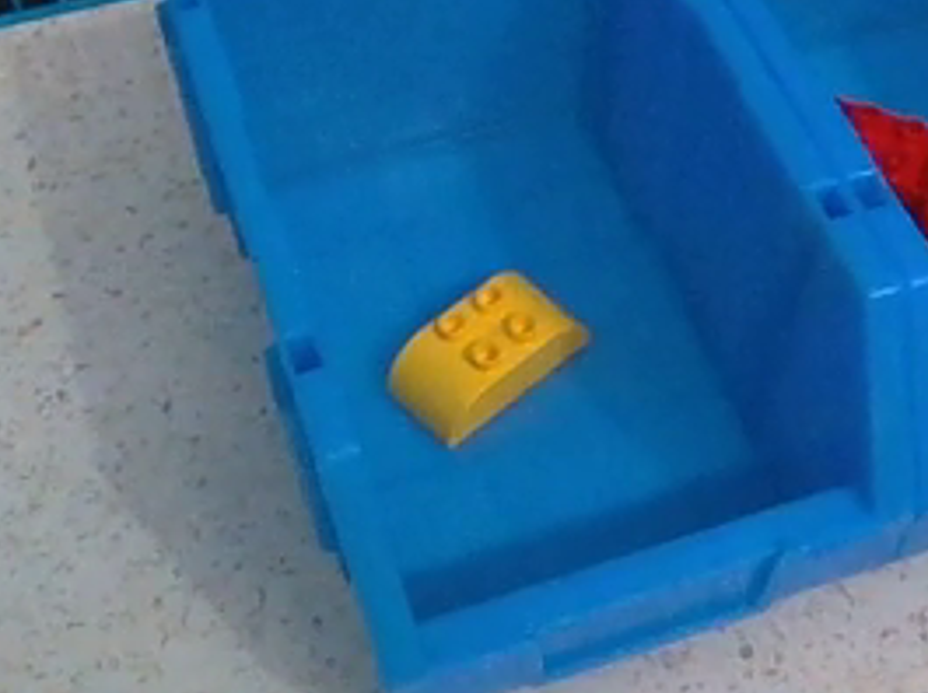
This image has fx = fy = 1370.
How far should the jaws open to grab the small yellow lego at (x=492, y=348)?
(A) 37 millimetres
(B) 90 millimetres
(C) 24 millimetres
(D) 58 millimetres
(A)
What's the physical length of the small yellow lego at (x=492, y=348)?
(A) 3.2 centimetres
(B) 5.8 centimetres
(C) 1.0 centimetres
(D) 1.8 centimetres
(B)
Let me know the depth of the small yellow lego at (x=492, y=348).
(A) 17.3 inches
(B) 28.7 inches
(A)
